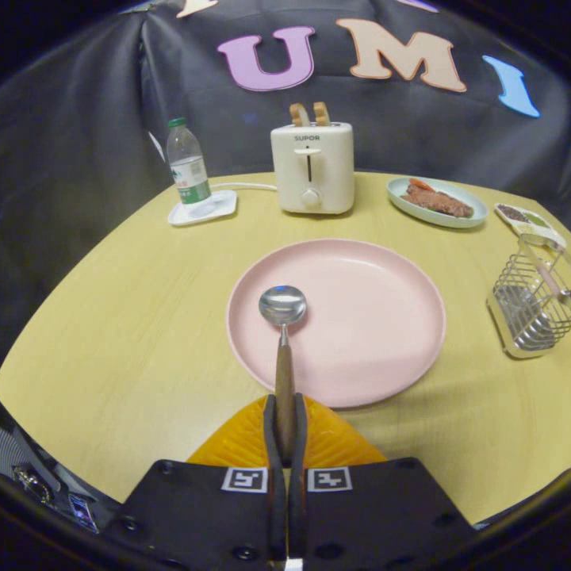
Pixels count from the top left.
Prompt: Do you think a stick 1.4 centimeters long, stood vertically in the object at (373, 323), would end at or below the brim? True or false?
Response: true

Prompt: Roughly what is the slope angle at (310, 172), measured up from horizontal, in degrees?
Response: 89

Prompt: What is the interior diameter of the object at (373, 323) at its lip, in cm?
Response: 20.1

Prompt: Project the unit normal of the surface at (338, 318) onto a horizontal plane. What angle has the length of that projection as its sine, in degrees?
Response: 1

